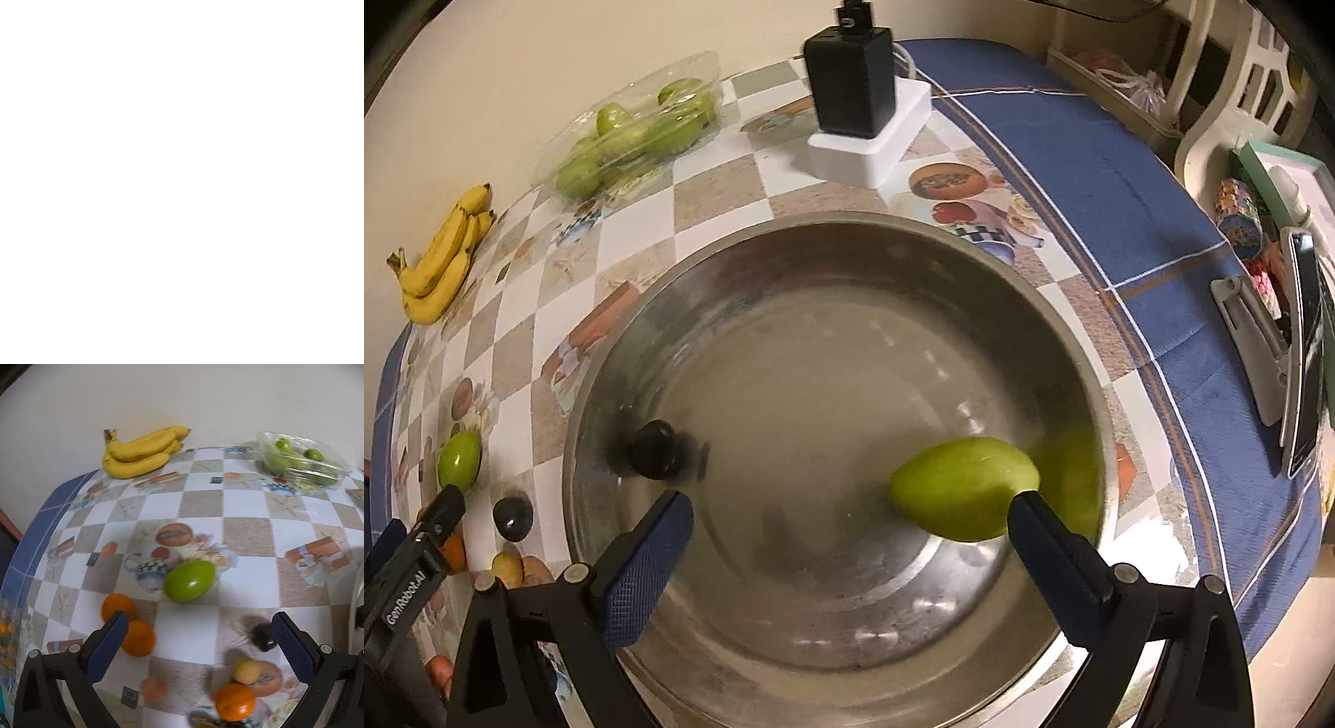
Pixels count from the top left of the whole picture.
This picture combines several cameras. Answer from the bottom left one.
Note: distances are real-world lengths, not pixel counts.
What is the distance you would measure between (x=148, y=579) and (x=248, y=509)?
0.164m

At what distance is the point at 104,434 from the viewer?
322mm

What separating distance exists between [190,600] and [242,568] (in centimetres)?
6.9

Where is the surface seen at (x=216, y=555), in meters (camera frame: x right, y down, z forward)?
(0.040, 0.011, 0.199)

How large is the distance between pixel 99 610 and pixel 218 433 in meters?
0.430

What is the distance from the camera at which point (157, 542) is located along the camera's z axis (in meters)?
0.229

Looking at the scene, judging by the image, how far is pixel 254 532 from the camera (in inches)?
8.05

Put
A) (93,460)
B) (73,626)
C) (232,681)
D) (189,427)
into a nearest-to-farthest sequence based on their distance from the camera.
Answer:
(232,681), (73,626), (189,427), (93,460)

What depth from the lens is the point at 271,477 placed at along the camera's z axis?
0.264m

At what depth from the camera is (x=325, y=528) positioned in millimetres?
182

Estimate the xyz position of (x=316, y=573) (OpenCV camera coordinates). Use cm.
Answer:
(15.5, 2.9, 15.4)

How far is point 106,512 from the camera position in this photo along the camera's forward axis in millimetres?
300

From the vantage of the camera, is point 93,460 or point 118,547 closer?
point 118,547

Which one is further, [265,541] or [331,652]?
[265,541]

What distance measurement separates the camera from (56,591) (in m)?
0.226

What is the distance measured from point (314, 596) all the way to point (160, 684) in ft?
0.620

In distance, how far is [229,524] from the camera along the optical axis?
0.219 metres
